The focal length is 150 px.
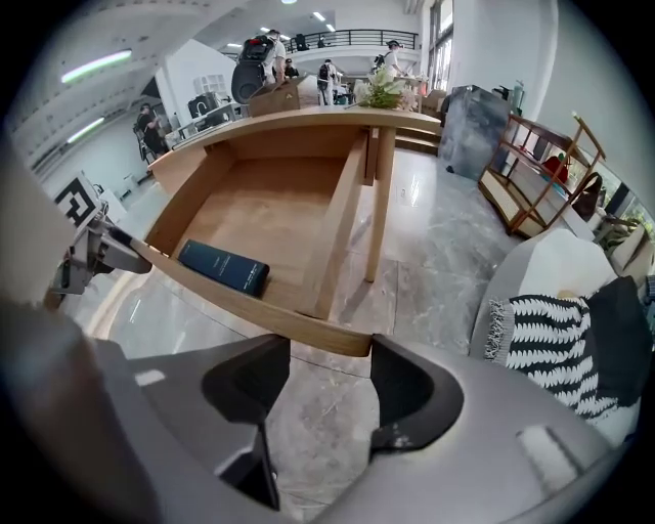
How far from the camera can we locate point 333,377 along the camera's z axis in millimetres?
340

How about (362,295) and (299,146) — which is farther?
(362,295)

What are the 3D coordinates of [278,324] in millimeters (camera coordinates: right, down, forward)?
(-30, 40, 87)

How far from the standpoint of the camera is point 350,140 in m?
0.234

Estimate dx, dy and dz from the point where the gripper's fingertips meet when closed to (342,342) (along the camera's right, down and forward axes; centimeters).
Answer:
(1.5, -0.6, -2.6)

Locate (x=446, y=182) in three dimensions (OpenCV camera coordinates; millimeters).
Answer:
(902, -582, 930)

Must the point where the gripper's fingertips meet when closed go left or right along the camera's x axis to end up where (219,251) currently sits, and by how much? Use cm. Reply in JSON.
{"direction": "left", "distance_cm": 14.4}

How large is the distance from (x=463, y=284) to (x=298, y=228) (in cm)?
61.5

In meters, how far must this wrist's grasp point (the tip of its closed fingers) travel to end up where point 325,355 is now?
0.339

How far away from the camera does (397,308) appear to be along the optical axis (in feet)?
1.445

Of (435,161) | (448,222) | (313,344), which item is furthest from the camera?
(435,161)

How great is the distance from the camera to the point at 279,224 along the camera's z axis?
0.731 feet

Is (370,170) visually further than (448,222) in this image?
No

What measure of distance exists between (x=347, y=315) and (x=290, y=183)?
377mm

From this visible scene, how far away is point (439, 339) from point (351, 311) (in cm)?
28.5

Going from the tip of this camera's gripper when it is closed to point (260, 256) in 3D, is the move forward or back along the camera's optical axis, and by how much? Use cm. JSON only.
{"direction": "forward", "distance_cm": 9.8}

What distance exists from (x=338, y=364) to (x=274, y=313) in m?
0.370

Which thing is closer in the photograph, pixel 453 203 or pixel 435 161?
pixel 453 203

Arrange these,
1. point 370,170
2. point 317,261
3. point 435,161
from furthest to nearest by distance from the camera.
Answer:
point 435,161 → point 370,170 → point 317,261

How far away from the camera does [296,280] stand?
0.185 meters

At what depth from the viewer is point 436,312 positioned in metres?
0.418

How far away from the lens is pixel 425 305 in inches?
17.17

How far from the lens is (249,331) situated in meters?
0.419

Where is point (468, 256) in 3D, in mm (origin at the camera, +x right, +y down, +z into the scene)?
(608, -12, 533)

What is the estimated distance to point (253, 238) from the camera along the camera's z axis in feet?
0.716

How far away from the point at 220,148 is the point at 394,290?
625 millimetres

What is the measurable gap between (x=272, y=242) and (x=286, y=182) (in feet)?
0.413
